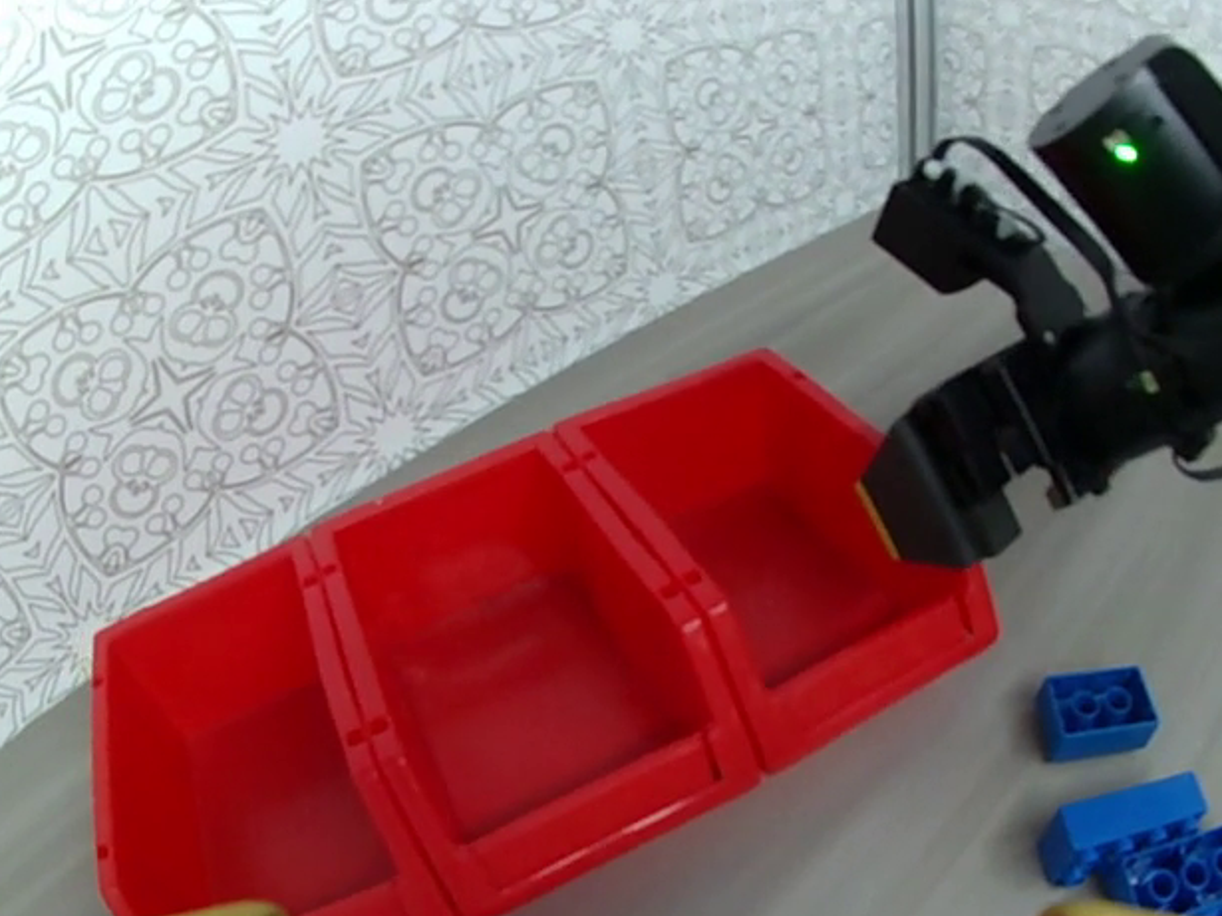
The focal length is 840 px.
> Any idea how far the blue brick seen at (1099, 829) is from the red tray seen at (537, 678)?
[A] 0.372m [B] 0.247m
[B] 0.247m
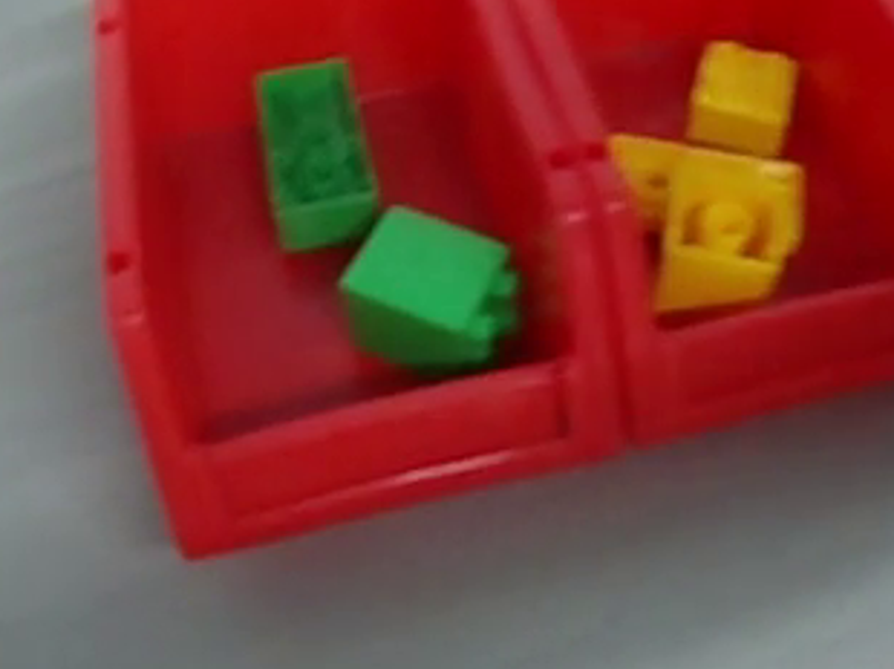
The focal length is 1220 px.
> Any idea how far the green brick seen at (307, 111) is from the red tray seen at (275, 433)?
[A] 0.288m [B] 0.133m
[B] 0.133m
